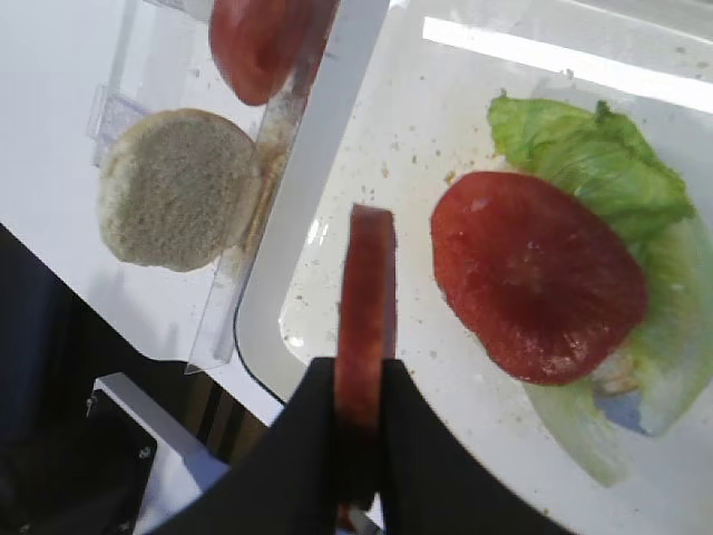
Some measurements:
the tomato slice is the destination; in depth from the camera, the patty goes farther
Which way the tomato slice moves to reach the patty, left or right in the image: left.
